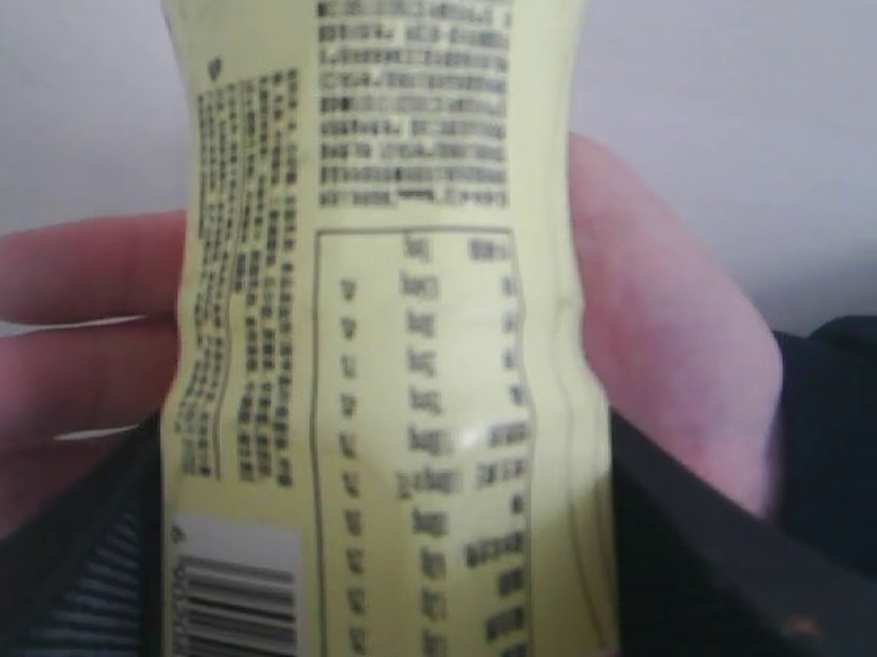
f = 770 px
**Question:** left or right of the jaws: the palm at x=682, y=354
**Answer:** Right.

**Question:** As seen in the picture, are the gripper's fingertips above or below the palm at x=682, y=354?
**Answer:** Below.

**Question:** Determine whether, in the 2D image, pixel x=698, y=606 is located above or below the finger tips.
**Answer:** Below.

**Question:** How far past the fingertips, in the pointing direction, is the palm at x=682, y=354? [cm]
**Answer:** Approximately 2.1 cm.

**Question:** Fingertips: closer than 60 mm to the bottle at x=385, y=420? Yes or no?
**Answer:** Yes.

